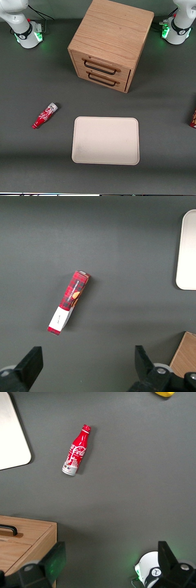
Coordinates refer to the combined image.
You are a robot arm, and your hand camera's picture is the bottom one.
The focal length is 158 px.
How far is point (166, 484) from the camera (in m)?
0.637
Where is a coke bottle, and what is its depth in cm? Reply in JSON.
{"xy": [76, 451], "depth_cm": 55.4}
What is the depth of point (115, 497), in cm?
65.2
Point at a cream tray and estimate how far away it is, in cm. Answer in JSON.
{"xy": [4, 432], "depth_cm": 58.7}
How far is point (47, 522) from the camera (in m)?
0.674
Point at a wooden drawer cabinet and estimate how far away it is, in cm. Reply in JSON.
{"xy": [16, 542], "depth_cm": 52.4}
